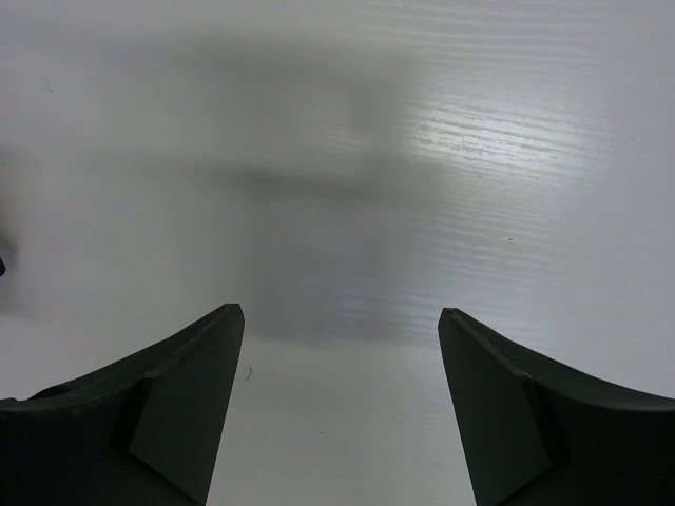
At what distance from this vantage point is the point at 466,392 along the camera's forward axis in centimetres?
11.7

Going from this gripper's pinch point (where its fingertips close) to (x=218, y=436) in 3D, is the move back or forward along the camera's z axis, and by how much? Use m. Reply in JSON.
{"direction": "back", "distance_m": 0.025}

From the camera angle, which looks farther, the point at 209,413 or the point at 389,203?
the point at 389,203

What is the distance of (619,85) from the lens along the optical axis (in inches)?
7.07

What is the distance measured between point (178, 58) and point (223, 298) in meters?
0.12

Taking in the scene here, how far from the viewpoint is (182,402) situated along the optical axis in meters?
0.10

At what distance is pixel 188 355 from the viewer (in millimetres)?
100

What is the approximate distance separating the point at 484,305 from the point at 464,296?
1.1 cm

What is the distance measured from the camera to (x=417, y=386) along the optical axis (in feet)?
0.77

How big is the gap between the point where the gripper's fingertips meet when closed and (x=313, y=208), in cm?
7.6

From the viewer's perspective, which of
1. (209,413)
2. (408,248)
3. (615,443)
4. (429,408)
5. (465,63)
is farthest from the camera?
(429,408)

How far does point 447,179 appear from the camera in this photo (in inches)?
7.80

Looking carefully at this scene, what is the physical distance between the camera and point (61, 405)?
62 mm

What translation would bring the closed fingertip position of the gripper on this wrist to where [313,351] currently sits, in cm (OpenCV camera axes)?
(-1.5, 3.1, 8.4)

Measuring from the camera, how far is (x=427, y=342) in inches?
8.84

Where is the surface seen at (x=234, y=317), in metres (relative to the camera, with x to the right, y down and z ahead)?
(-0.038, 0.021, 0.142)

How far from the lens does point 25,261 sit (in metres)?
0.23

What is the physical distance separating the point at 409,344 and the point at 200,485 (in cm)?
13.9

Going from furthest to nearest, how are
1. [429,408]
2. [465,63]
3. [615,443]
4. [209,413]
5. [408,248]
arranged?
[429,408] > [408,248] > [465,63] > [209,413] > [615,443]

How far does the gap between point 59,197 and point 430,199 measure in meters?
0.19

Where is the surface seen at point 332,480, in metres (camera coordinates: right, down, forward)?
(-0.008, 0.140, 0.259)

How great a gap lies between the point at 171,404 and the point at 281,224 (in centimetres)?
13.1

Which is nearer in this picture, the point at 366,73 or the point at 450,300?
the point at 366,73

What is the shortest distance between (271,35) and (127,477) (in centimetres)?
17.9

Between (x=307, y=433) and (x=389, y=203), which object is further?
(x=307, y=433)

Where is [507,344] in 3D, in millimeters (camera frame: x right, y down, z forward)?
(41, 22, 104)

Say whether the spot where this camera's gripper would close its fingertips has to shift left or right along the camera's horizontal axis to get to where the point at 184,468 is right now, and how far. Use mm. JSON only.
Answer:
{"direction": "left", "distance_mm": 36}
